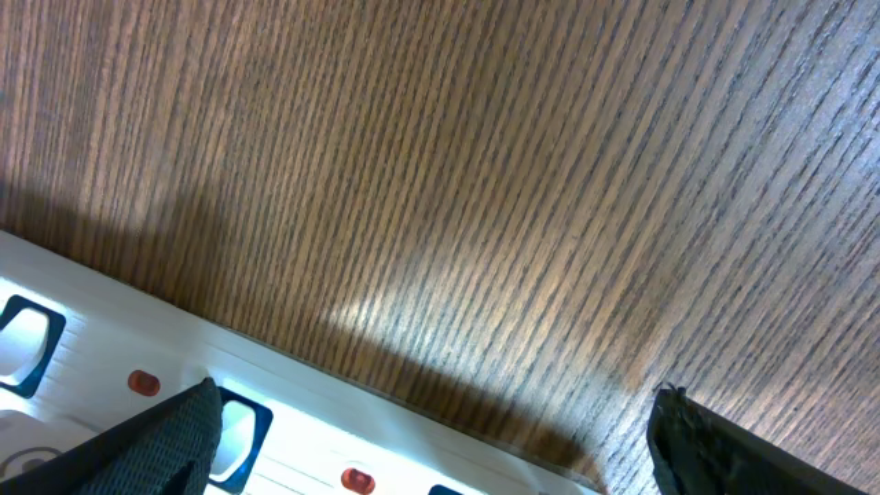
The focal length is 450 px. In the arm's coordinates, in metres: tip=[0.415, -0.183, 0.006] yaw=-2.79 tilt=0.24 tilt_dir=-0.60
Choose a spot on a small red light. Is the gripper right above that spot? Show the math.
Small red light: pixel (145, 384)
Spot straight below the gripper: (445, 367)
Error right in the picture: about -0.067 m
Error up in the picture: about 0.001 m
Picture right, in the arm's axes = (cos(yaw), sin(yaw)) = (cos(-2.79), sin(-2.79)) = (-0.939, -0.344)
Picture up, in the arm's axes = (-sin(yaw), cos(yaw)) = (0.344, -0.939)
Move = error right * picture right + error up * picture up = -0.067 * (-0.939, -0.344) + 0.001 * (0.344, -0.939) = (0.063, 0.022) m
Goal = tip + move = (0.415, -0.183) + (0.063, 0.022) = (0.478, -0.161) m
Length of the move = sqrt(0.063^2 + 0.022^2) = 0.067 m
Lined up (within 0.02 m)? 0.067 >= 0.02, so no
